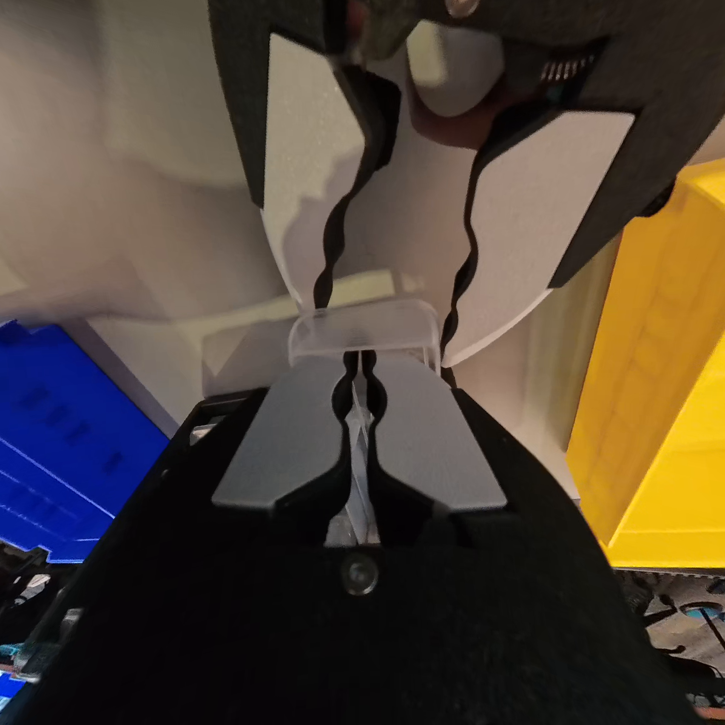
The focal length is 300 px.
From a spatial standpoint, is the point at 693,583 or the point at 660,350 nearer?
the point at 660,350

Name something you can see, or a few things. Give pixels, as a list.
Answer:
- small clear plastic drawer [363,327]

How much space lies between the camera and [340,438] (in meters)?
0.078

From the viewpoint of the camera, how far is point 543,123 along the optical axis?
2.50 inches

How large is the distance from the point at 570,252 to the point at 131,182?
265mm

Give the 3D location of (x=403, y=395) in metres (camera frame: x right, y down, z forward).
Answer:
(0.012, 0.010, 0.093)

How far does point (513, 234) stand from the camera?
3.15 inches

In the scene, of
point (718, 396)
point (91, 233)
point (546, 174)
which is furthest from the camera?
point (718, 396)

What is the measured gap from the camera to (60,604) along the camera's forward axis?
18.2 centimetres

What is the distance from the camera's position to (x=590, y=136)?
63 millimetres

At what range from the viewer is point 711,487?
28.4 cm

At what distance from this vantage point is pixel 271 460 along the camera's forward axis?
0.072 metres

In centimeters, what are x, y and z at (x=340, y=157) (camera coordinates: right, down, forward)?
(-0.6, -5.3, 7.8)

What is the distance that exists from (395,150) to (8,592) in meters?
4.098

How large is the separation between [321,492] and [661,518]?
0.367 m

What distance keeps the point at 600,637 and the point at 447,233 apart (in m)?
0.212

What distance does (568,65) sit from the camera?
0.193 ft

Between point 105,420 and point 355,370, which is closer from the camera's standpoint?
point 355,370
